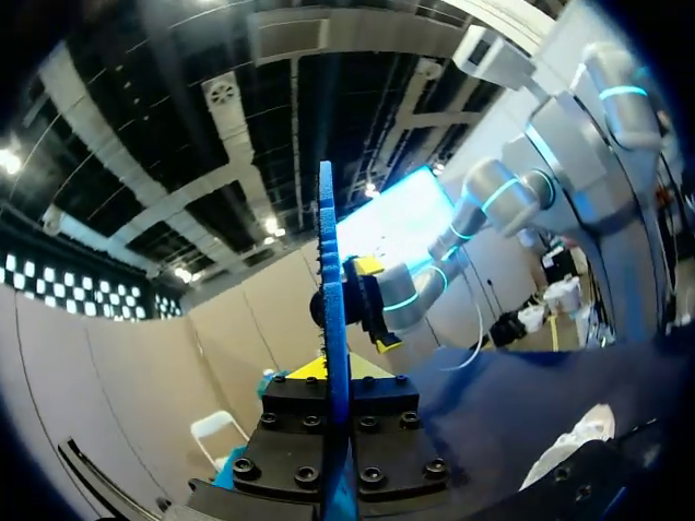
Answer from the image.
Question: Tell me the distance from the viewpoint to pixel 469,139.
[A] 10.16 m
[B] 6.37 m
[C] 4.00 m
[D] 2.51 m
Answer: [D] 2.51 m

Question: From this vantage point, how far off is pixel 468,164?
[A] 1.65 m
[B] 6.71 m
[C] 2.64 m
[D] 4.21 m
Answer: [C] 2.64 m

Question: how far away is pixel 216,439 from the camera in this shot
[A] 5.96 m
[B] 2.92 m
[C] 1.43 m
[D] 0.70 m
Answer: [C] 1.43 m

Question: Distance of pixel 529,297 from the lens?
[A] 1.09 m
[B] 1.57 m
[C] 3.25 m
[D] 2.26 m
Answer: [D] 2.26 m

